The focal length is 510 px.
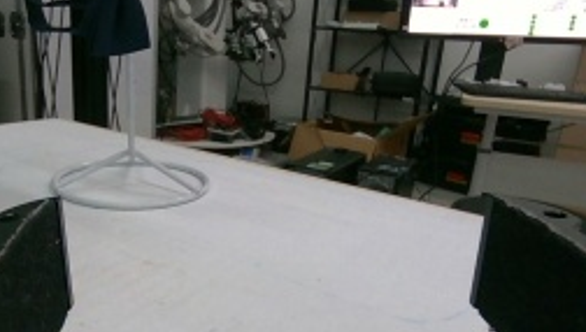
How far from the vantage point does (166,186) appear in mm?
440

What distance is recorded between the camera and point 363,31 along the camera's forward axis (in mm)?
3127

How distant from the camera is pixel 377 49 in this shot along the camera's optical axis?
11.142ft

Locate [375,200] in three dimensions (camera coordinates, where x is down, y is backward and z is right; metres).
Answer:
(0.031, -0.455, 0.070)

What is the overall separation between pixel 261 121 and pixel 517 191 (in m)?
1.922

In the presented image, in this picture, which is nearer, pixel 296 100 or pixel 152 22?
pixel 152 22

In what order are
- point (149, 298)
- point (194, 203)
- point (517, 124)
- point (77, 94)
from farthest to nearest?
point (517, 124)
point (77, 94)
point (194, 203)
point (149, 298)

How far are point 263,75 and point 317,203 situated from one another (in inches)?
132.75

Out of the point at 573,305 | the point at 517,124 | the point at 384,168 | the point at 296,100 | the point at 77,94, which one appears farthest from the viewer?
the point at 296,100

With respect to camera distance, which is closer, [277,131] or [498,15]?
[498,15]

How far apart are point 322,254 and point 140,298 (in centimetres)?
12.7

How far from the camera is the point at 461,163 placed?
9.341ft

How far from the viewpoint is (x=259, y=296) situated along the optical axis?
10.58 inches

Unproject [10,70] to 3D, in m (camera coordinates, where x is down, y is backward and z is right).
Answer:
(-0.432, -2.134, -1.260)

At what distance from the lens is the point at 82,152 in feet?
1.731

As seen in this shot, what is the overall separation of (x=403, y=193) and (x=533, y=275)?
1.847 metres

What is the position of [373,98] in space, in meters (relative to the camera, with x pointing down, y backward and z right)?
(-0.420, -3.343, 0.491)

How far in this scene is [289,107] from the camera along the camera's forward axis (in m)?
3.722

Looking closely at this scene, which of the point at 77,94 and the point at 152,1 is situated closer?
the point at 77,94

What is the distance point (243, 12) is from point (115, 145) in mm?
2851

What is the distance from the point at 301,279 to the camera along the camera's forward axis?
0.960 ft

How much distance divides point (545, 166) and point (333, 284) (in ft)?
5.544

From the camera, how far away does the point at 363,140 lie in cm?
263.7
